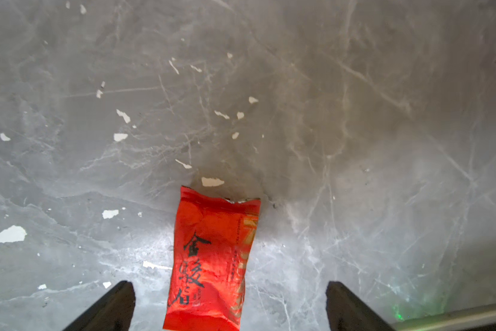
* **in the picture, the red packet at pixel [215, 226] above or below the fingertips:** above
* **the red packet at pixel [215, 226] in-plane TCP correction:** 8 millimeters to the left; 1 millimeter up
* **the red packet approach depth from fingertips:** 43 millimeters
